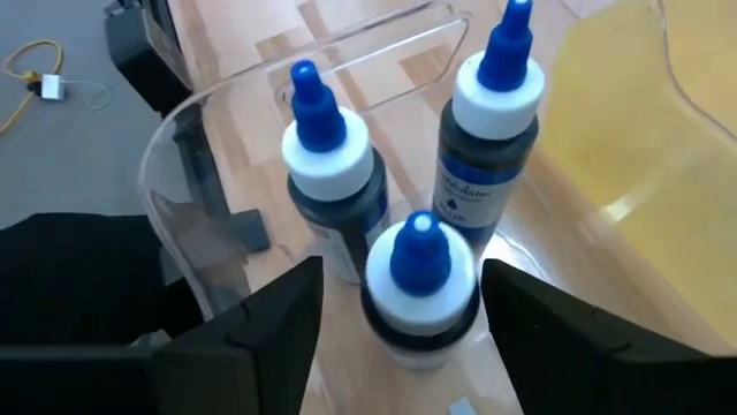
Which horizontal direction in the camera image points from the blue-capped bottle @ (487,134) toward the blue cap @ (320,122): right or left? Return JSON. -> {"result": "left"}
If this photo were rotated a quarter turn clockwise, would the blue cap @ (320,122) end up below or above the blue-capped bottle @ (487,134)? Return JSON. -> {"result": "above"}
